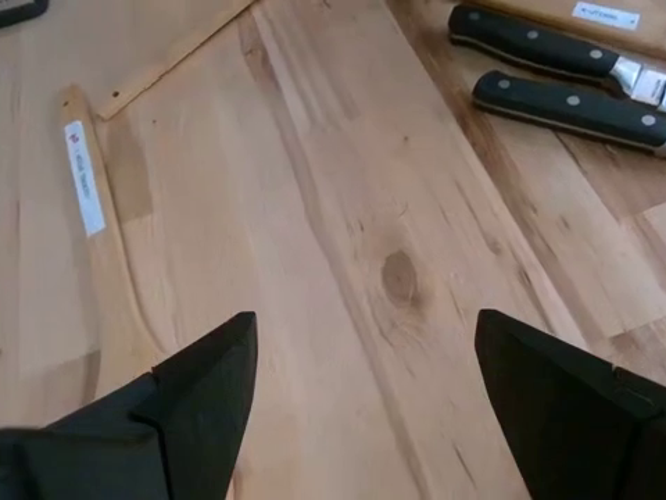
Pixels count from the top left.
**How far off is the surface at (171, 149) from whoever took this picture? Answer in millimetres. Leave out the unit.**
279

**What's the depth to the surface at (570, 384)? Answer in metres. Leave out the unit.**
0.071

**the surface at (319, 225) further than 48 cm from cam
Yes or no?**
No.

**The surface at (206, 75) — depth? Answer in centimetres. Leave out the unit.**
30.2

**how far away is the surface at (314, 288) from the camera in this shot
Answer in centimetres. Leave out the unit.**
22.6

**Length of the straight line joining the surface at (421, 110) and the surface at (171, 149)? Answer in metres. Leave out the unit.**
0.154

